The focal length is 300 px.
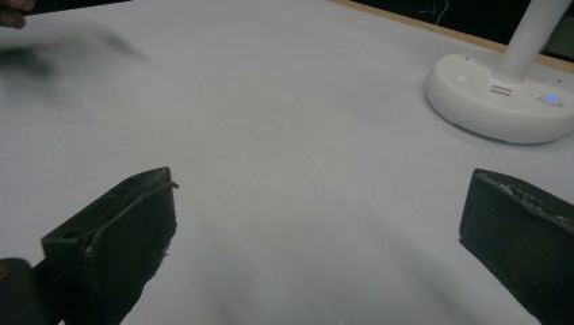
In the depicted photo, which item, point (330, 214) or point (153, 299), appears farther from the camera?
point (330, 214)

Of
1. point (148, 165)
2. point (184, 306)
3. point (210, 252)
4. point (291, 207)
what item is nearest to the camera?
point (184, 306)

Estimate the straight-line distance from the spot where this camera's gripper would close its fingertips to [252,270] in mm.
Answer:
67

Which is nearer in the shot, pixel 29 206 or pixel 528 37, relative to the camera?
pixel 29 206

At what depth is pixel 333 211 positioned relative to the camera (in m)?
0.18

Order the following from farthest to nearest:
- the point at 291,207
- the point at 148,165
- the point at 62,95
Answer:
1. the point at 62,95
2. the point at 148,165
3. the point at 291,207

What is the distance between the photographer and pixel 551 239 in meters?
0.06

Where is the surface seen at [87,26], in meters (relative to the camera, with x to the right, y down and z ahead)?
(-0.270, -0.184, 0.396)

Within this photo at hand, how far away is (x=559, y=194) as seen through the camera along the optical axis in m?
0.19

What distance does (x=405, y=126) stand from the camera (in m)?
0.24

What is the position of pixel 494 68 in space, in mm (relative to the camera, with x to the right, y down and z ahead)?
(185, -83, 260)

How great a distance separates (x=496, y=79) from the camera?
246 millimetres

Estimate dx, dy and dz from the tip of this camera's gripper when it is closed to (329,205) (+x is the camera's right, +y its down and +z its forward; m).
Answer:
(0.018, 0.020, 0.071)

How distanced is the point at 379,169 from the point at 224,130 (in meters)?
0.12

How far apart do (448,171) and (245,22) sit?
347 mm

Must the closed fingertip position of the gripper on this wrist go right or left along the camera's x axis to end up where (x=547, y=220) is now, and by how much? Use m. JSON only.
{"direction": "right", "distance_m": 0.048}

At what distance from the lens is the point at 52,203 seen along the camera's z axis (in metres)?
0.18

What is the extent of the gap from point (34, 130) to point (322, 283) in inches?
9.78

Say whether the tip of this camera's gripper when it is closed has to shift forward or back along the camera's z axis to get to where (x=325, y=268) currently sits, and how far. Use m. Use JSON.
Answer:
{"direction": "forward", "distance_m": 0.040}

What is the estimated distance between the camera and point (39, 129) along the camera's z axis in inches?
9.17

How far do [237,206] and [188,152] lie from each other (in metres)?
0.07

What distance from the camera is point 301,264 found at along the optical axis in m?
0.15

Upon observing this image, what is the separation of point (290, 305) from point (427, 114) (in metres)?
0.20

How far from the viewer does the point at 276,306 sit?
13.8cm

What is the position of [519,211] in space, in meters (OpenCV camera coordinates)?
(0.055, 0.012, 0.069)

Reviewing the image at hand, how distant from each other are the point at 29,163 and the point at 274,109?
184 millimetres

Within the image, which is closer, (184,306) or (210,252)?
(184,306)
